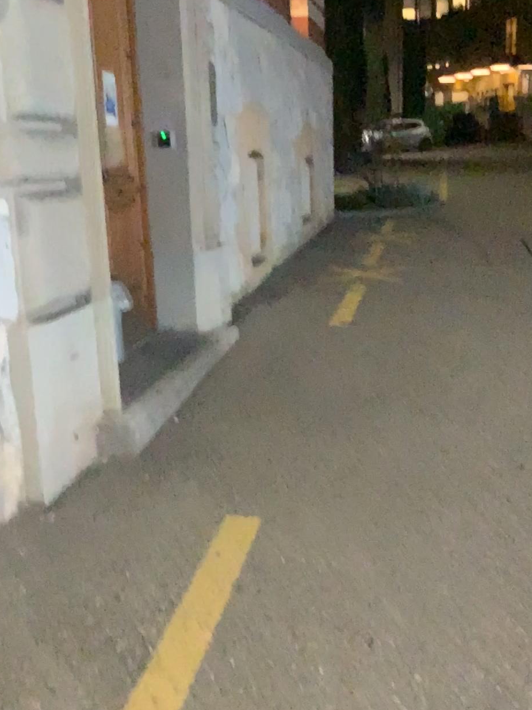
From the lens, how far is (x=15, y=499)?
3.57 meters

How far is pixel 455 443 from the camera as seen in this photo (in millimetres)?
4263

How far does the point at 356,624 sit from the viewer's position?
110 inches

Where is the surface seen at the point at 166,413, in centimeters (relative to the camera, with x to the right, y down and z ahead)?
(-51, 30, 466)

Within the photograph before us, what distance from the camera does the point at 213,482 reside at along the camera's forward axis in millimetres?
3876

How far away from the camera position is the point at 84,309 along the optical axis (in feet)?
13.7

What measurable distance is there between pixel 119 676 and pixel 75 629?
12.0 inches

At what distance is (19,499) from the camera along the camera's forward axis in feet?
11.8

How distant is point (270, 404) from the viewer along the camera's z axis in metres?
4.81

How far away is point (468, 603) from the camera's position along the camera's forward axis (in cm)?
289

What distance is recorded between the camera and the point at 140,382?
4.94 metres

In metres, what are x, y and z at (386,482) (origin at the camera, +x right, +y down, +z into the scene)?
(0.51, 0.54, 3.85)

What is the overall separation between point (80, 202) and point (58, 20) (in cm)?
75

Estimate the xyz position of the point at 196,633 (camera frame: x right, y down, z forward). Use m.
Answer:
(-0.21, 0.84, 2.75)
